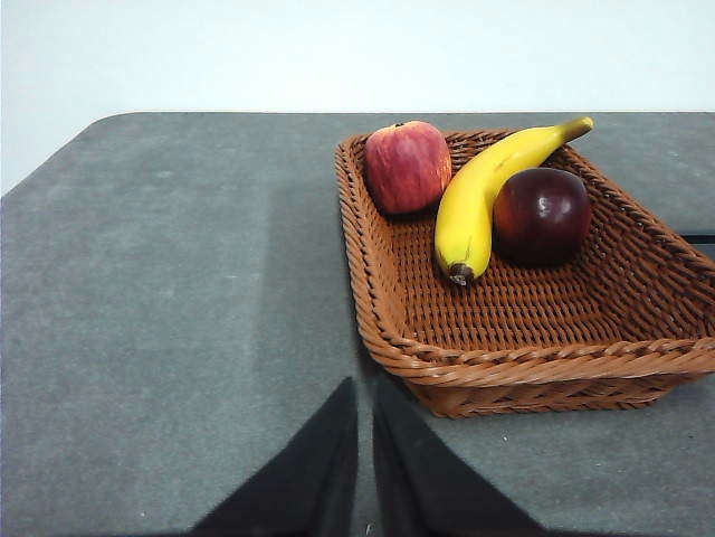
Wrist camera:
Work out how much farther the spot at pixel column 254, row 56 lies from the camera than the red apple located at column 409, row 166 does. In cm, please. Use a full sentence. Along the optical axis, the spot at pixel column 254, row 56 is offset behind the red apple located at column 409, row 166 by 28.1 cm.
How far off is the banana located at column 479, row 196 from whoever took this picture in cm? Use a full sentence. By my estimate, the banana located at column 479, row 196 is 36.9 cm from the camera.
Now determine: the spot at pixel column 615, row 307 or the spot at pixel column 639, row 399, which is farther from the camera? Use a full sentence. From the camera's viewpoint, the farther of the spot at pixel column 615, row 307 and the spot at pixel column 639, row 399 is the spot at pixel column 615, row 307.
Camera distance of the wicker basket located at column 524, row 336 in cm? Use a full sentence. Measured from the camera, the wicker basket located at column 524, row 336 is 30.4 cm away.
